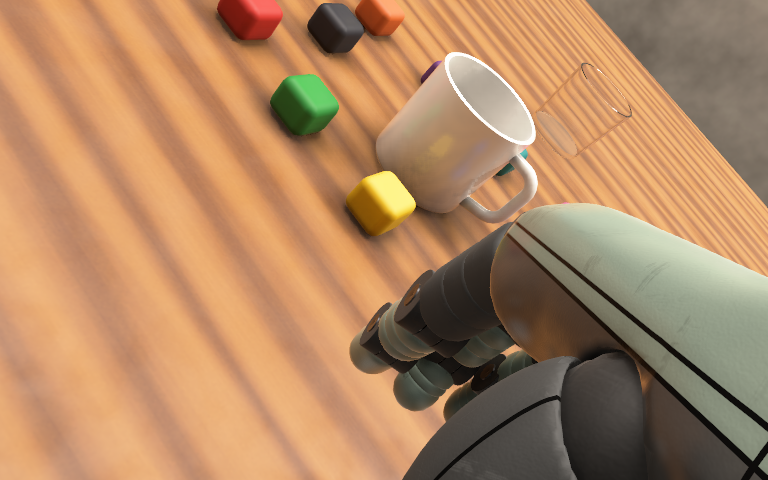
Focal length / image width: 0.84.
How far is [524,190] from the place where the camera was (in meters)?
0.53

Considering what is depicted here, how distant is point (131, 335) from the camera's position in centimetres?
32.8

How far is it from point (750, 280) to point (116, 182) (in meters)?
0.36

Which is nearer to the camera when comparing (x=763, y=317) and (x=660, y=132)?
(x=763, y=317)

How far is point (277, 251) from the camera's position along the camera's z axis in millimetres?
425

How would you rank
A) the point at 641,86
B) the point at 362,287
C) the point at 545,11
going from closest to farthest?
the point at 362,287, the point at 545,11, the point at 641,86

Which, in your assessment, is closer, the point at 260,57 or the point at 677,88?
the point at 260,57

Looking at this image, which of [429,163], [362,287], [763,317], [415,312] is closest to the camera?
[763,317]

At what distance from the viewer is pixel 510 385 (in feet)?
0.32

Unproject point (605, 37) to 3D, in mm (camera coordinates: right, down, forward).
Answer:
(480, -439, 1406)

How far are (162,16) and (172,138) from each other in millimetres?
128

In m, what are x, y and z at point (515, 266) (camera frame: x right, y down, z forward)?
(0.027, 0.005, 0.134)

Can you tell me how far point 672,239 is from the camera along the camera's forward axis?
11.1 cm

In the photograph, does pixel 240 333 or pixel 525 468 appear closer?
pixel 525 468

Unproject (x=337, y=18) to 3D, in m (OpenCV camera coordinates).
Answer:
(-0.043, -0.204, 0.597)

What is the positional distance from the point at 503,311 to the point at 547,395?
44 millimetres

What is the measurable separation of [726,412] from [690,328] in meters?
0.01

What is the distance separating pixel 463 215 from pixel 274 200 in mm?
210

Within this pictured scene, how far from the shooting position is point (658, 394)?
8.1 cm

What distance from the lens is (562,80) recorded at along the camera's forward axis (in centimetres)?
103.1

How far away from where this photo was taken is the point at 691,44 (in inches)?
77.12

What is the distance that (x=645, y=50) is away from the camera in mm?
2032

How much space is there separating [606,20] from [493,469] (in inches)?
87.49
